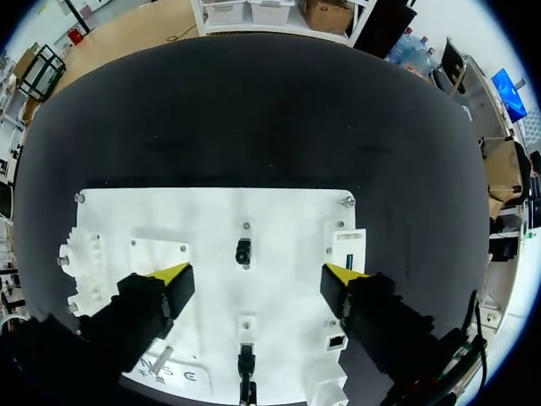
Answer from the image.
**Question:** In this photo, does the socket openings at pixel (333, 335) lie less than 7 centimeters from the point the shot was taken from? Answer yes or no.
**Answer:** No

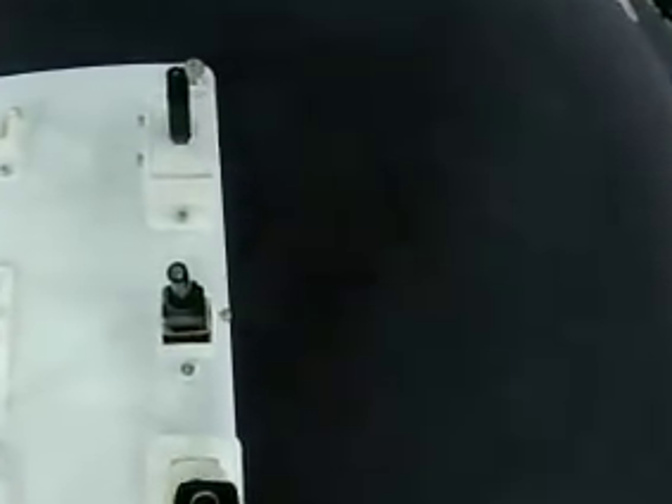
**Question:** In this photo, does point (540, 29) lie less than 50 centimeters from the point the shot was taken from? Answer yes or no.
**Answer:** Yes

